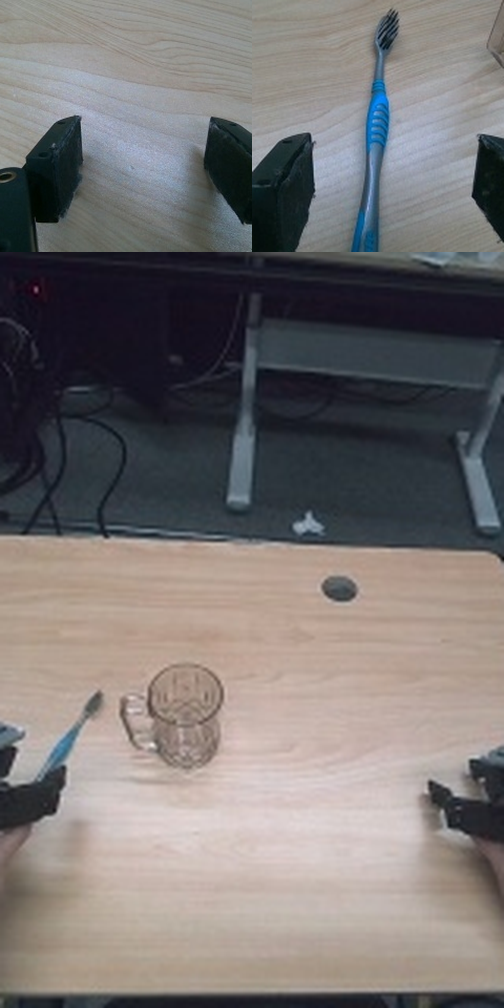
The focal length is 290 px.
The range offset of the spot at pixel x=448, y=95 beyond the blue-and-grey toothbrush at pixel x=374, y=178 is 40 millimetres.
The Euclidean distance from the spot at pixel x=456, y=15 to the blue-and-grey toothbrush at pixel x=374, y=178 measures 147 millimetres.
Along the camera's viewing axis, the spot at pixel x=491, y=16 is 224 millimetres out.
The distance from the spot at pixel x=432, y=4 to the spot at pixel x=280, y=161 is 194 millimetres.
In the real scene, the spot at pixel x=448, y=95 and the spot at pixel x=329, y=22 are separated by 103 millimetres, point to point.
The spot at pixel x=329, y=22 is at a depth of 216 millimetres.
The range from the camera to the spot at pixel x=456, y=15 is 224 millimetres.
